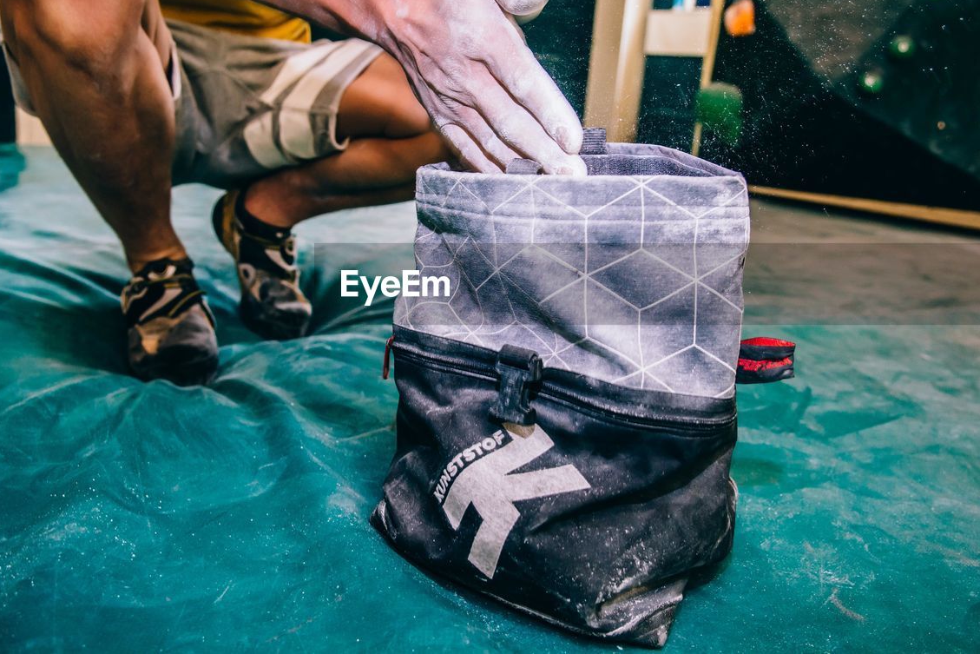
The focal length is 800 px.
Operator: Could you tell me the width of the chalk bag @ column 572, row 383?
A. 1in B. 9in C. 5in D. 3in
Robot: B.
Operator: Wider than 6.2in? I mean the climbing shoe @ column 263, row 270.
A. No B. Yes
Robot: A.
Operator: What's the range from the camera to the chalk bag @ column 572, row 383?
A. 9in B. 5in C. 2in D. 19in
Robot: D.
